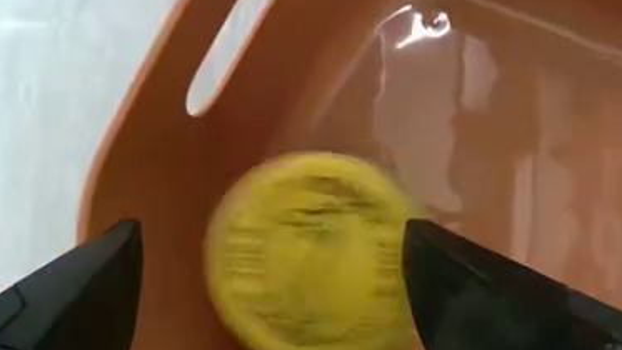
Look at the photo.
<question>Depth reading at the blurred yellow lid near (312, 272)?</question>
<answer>13 centimetres.</answer>
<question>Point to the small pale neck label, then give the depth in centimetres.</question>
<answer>Small pale neck label not found.</answer>
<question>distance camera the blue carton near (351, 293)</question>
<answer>Blue carton not visible.</answer>
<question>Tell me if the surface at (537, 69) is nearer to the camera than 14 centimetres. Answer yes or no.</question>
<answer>No.</answer>
